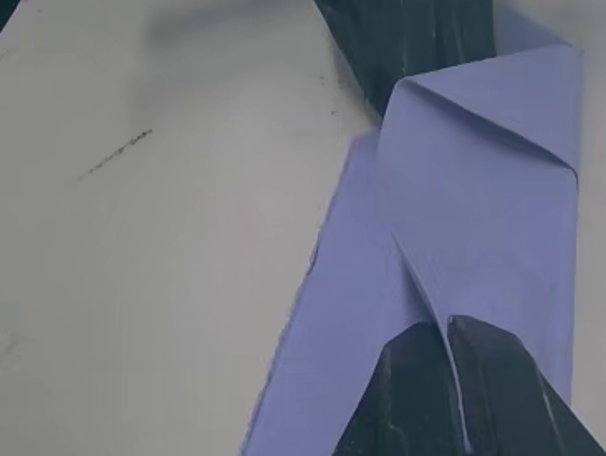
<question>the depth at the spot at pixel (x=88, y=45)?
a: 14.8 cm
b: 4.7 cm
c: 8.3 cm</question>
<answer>a</answer>
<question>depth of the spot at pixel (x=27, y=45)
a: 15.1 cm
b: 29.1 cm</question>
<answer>a</answer>
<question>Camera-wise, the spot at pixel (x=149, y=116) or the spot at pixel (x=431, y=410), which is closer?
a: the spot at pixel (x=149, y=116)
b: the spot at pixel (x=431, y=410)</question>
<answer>b</answer>
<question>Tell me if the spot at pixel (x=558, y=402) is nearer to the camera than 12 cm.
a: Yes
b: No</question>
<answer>a</answer>
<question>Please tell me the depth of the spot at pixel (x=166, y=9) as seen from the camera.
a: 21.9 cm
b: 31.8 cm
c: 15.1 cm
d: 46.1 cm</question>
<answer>c</answer>
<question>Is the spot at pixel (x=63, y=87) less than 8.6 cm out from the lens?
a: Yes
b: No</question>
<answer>b</answer>
